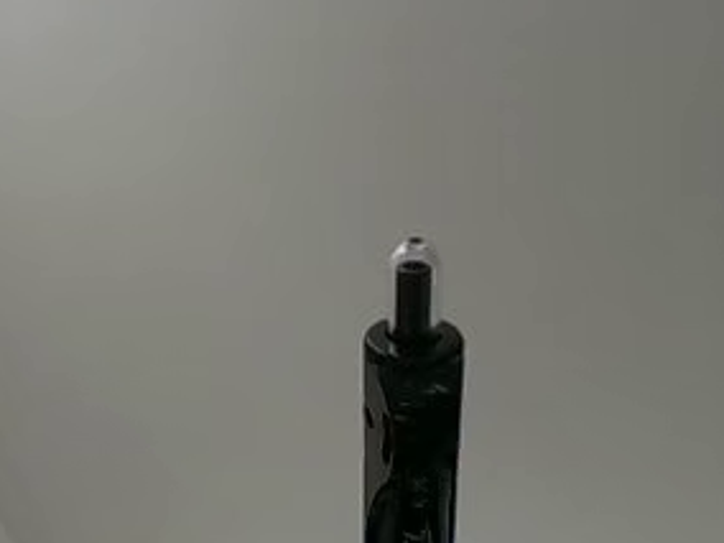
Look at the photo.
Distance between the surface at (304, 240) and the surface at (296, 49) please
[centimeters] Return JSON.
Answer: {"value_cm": 11.4}
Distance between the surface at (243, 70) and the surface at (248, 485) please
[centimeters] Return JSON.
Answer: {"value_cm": 31.4}
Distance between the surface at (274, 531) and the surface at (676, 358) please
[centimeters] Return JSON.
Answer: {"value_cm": 35.5}
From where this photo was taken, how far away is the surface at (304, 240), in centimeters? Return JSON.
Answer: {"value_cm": 58.9}
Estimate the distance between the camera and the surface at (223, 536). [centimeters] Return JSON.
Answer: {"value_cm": 76.8}
